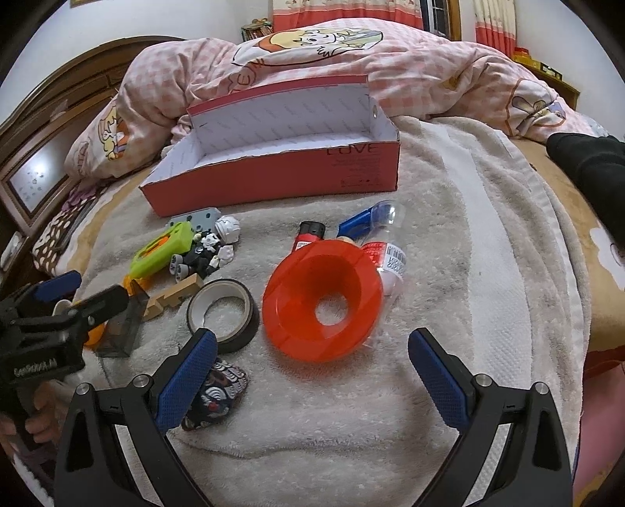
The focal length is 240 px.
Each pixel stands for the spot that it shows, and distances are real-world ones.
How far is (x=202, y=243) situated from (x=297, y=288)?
0.092m

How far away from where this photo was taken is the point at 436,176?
19.7 cm

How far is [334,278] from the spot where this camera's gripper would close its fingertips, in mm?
32

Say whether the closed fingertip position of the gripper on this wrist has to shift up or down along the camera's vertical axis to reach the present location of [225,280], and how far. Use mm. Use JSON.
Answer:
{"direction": "up", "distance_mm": 24}

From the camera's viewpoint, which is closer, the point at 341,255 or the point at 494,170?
the point at 341,255

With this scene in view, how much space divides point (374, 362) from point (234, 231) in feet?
0.454

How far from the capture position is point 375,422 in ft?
0.320

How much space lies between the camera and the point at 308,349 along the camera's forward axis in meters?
0.112

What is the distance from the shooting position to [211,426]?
4.08 inches

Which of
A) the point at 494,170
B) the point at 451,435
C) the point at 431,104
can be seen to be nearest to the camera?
the point at 451,435

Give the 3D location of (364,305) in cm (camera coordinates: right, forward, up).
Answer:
(2.4, 11.1, -2.1)

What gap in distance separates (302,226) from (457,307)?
0.127 metres

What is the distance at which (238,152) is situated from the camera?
0.323 m

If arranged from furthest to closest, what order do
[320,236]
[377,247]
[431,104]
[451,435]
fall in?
[431,104] → [320,236] → [377,247] → [451,435]

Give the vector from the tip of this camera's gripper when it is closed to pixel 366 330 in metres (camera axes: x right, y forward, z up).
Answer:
(0.024, -0.023, 0.005)

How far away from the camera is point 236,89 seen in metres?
0.352

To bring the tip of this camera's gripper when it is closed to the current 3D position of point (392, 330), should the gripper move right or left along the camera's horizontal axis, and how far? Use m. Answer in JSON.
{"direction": "right", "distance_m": 0.046}

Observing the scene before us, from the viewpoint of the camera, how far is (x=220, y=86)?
349mm

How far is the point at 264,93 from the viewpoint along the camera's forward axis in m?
0.276

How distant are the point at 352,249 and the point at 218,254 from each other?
10.7 centimetres

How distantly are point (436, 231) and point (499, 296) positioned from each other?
0.070 m

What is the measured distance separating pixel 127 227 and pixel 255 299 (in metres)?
0.236

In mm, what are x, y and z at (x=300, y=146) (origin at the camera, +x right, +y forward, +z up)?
(-17, 300, 157)

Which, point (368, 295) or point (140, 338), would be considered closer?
point (368, 295)

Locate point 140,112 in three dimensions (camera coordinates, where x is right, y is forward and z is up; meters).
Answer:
(-0.379, 0.346, 0.330)

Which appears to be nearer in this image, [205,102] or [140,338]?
[140,338]

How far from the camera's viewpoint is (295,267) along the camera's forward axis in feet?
0.455
